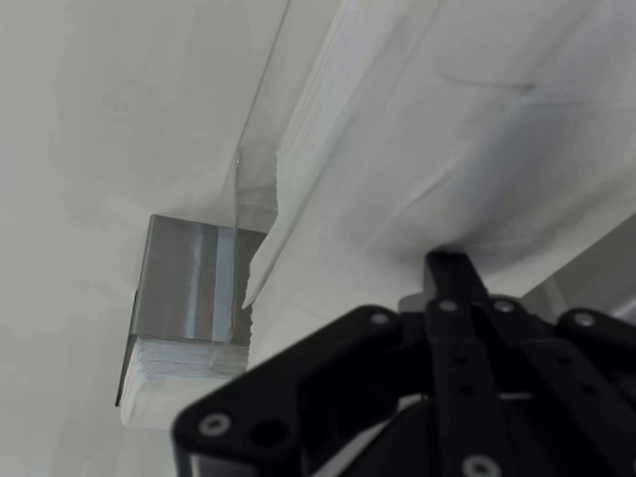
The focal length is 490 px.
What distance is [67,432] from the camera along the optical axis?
81.0 centimetres

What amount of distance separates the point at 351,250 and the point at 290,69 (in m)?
0.19

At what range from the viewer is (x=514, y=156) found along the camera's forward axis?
13.3 cm

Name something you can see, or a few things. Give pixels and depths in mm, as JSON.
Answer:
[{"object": "grey napkin holder", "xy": [177, 278], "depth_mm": 405}]

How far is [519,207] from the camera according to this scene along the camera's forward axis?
0.15 m

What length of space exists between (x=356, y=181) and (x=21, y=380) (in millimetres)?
655

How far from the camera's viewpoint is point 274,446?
89 mm

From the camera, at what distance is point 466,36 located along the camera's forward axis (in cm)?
11.5

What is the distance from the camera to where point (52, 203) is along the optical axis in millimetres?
406

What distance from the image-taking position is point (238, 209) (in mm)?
424

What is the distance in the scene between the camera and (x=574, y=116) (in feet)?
0.40

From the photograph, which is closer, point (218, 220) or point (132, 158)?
point (132, 158)

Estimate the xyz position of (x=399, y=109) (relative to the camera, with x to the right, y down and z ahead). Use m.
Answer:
(0.023, -0.036, 0.135)

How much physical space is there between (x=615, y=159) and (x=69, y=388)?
0.72 metres

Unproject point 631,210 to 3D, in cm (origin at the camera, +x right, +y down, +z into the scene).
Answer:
(10.0, -0.9, 14.8)

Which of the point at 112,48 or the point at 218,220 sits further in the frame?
the point at 218,220

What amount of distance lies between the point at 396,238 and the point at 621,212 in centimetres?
7.2

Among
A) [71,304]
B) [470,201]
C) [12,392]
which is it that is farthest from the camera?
[12,392]
